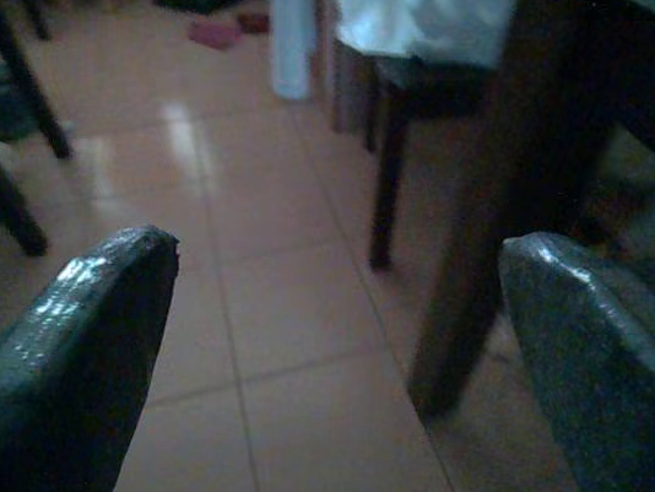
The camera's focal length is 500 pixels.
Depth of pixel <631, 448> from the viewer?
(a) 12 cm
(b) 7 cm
b

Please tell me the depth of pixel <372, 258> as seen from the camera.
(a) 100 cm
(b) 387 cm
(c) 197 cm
a

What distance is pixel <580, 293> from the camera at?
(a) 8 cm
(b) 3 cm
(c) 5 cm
a

